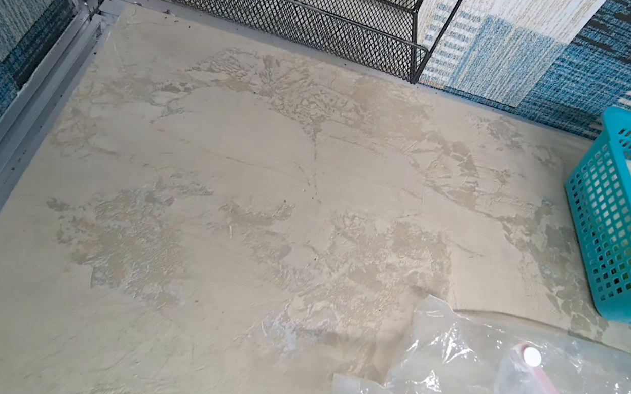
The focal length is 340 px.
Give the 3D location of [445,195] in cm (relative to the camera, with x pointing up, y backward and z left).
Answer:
(0.1, -41.4, -16.5)

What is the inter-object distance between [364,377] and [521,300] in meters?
0.210

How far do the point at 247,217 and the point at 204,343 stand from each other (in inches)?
4.62

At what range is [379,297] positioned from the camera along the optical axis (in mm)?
335

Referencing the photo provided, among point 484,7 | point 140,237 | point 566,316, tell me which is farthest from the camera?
point 484,7

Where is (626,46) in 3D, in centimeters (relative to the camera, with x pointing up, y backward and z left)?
(19.5, -43.8, -43.1)

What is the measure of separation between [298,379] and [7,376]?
207mm

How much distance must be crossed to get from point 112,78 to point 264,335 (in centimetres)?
30.8

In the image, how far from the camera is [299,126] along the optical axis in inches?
16.67

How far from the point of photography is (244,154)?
0.390 metres

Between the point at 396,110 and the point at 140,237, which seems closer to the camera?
the point at 140,237

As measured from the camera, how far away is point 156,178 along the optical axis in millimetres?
358

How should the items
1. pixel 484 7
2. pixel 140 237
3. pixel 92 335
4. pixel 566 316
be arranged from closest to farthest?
pixel 92 335 → pixel 140 237 → pixel 566 316 → pixel 484 7

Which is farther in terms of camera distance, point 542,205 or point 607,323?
point 542,205

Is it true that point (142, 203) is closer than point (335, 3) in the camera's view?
Yes

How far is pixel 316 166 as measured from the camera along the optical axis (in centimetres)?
39.9

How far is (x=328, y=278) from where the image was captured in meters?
0.336

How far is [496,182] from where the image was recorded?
17.42 inches

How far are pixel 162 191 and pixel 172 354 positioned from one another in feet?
0.472

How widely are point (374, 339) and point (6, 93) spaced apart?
46.1cm

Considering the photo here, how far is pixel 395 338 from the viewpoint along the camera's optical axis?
317 mm

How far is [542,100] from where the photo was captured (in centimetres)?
52.0

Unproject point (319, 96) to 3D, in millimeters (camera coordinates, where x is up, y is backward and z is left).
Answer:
(119, -453, -8)
